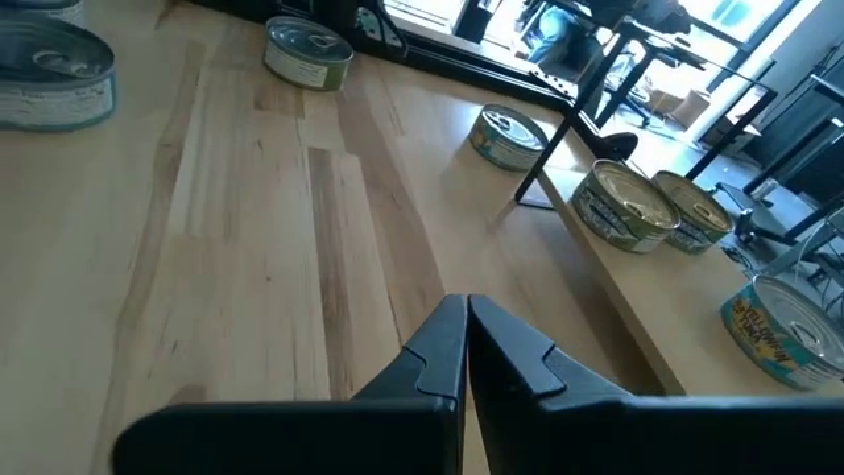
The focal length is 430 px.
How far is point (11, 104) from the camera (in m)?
0.25
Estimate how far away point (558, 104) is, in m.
0.67
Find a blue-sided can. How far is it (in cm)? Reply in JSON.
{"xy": [508, 139], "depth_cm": 45.2}
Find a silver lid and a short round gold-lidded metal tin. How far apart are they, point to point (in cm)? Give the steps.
Silver lid: pixel (303, 37), depth ≈ 42.9 cm
Short round gold-lidded metal tin: pixel (625, 210), depth ≈ 33.5 cm
Offset in the image plane ≈ 33.4 cm
Depth offset = 42.9 − 33.5 = 9.4 cm
Total distance = √(offset in the image plane² + depth offset²) = √(33.4² + 9.4²) = 34.7 cm
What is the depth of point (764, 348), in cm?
30.8
